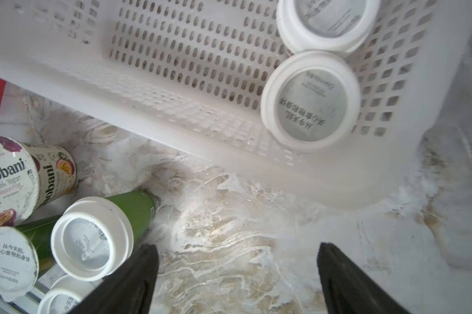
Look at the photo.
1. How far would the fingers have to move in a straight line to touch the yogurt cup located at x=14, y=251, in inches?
10.5 in from the fingertips.
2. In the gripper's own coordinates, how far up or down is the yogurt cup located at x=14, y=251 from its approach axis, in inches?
The TCP, moving up or down in the gripper frame to center on the yogurt cup located at x=14, y=251, needs to go 3.9 in down.
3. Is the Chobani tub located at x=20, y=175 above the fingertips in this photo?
Yes.
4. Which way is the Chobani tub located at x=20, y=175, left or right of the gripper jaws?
I'd say left.
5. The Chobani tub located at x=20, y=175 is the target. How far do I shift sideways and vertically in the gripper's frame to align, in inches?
Move the gripper 9.4 in to the left and 1.4 in down.
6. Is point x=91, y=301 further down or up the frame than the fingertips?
Point x=91, y=301 is further down in the frame.
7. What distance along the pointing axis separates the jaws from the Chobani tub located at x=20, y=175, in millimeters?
Estimated 109 mm.
